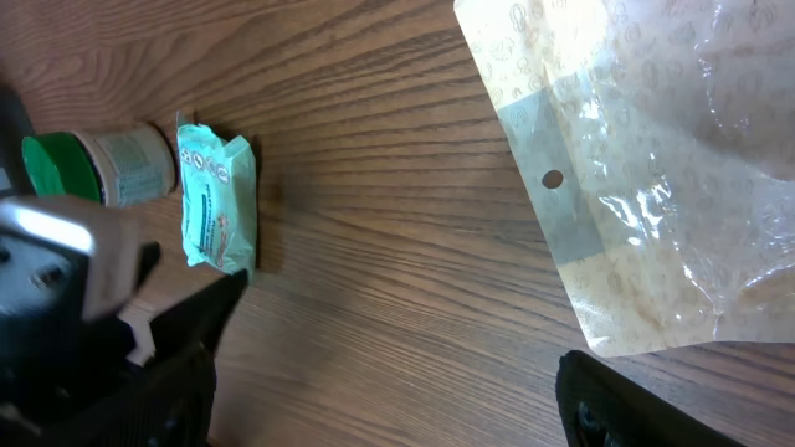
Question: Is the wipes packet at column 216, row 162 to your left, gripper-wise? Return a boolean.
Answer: true

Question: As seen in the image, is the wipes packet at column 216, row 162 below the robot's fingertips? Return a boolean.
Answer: false

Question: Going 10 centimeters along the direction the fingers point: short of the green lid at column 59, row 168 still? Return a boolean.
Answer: true

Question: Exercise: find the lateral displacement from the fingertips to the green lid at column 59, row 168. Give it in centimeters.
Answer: 23.7 centimeters left

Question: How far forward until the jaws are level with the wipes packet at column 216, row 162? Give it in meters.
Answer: 0.197 meters

